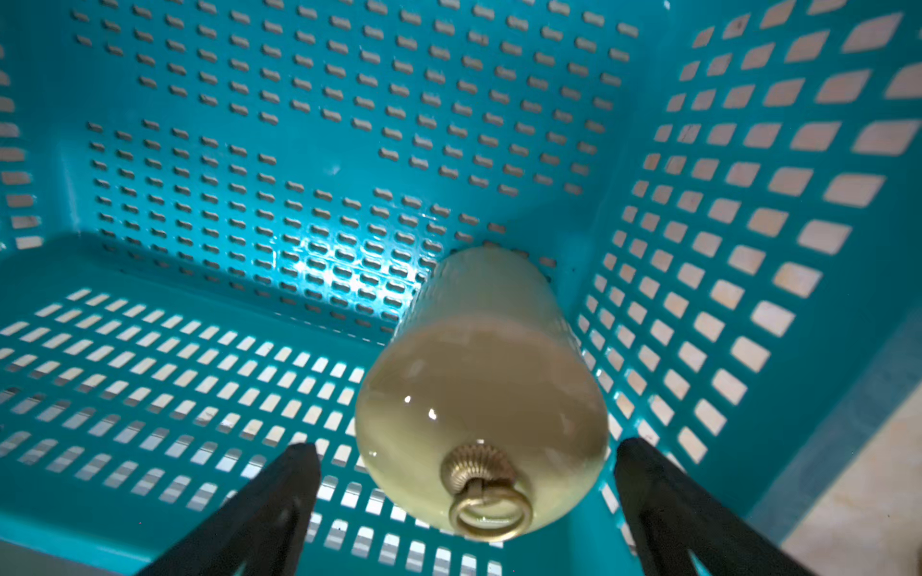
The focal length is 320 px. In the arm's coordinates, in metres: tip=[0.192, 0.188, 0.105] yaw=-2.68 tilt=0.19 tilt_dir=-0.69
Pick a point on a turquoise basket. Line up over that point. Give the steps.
Turquoise basket: at (349, 150)
Where the gripper would land: (465, 467)
Offset right in the picture ~ -0.067 m
Offset up in the picture ~ 0.089 m
Picture right, in the arm's axes = (cos(yaw), sin(yaw)) = (cos(-2.68), sin(-2.68)) = (-0.895, -0.445)
Picture up, in the arm's axes = (-sin(yaw), cos(yaw)) = (0.445, -0.895)
Move = offset right * picture right + offset up * picture up = -0.067 * (-0.895, -0.445) + 0.089 * (0.445, -0.895) = (0.100, -0.050) m
Target = tip + move = (0.192, 0.188) + (0.100, -0.050) = (0.292, 0.138) m
Length of the move = sqrt(0.100**2 + (-0.050)**2) = 0.112 m
Lined up to begin with (within 0.02 m)? 0.112 >= 0.02, so no
